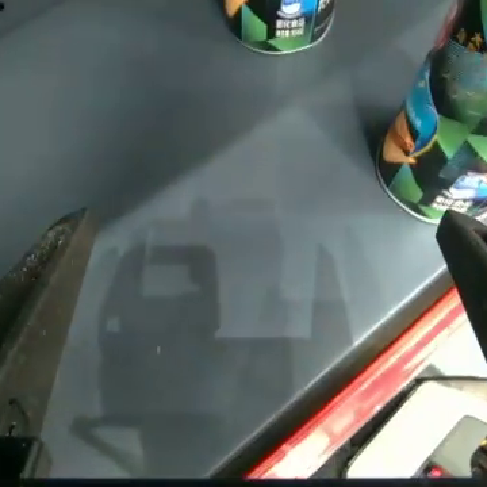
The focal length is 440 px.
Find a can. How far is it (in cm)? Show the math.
Position in the image: (277, 26)
Opposite edges: (232, 27), (329, 27)
Size in pixels = 329 - 232 = 97 px
Real size: about 5.6 cm
Distance from the camera = focal length * real size / size in pixels = 440 * 5.6 / 97 = 25.4 cm
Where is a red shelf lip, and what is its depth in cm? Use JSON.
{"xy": [317, 440], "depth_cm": 19.3}
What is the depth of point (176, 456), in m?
0.184
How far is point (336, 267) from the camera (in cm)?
21.0
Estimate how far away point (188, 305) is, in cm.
20.7
